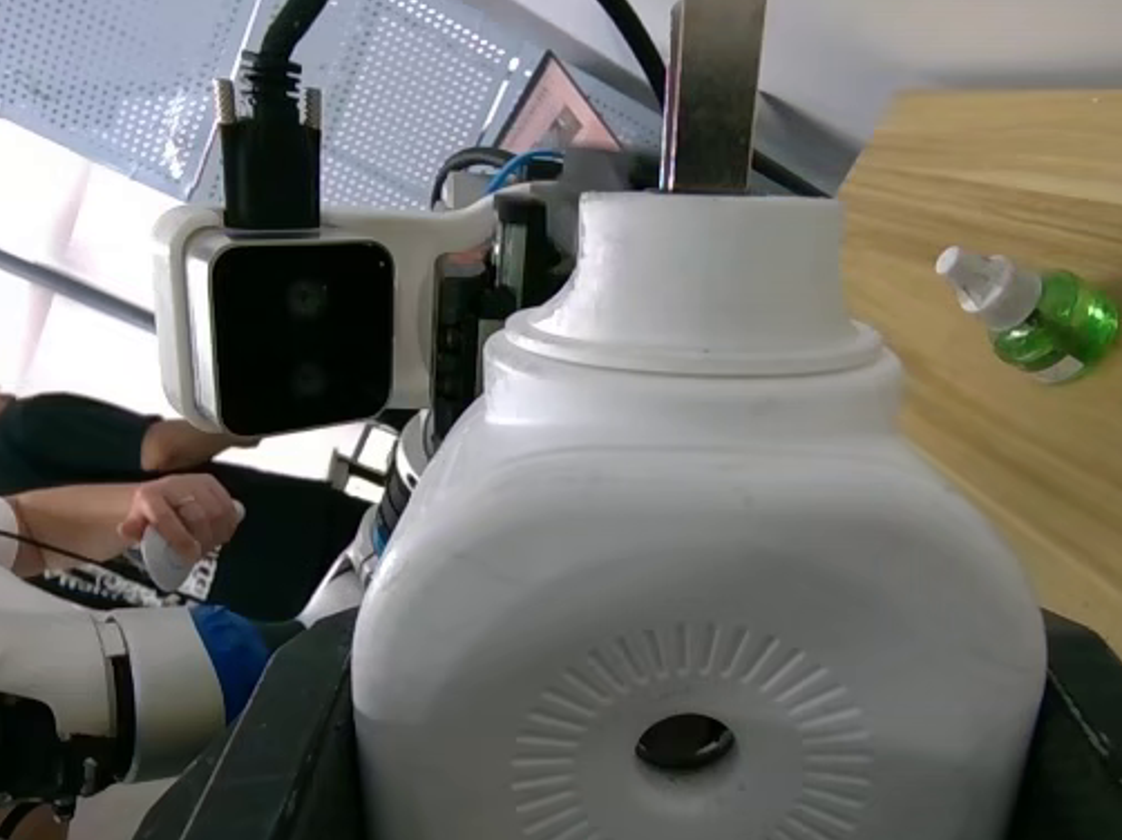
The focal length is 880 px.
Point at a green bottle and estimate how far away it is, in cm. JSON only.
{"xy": [1051, 322], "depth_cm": 38.5}
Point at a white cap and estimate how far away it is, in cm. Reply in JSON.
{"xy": [997, 289], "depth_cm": 38.2}
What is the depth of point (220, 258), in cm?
17.2
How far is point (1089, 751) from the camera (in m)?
0.065
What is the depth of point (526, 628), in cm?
6.7
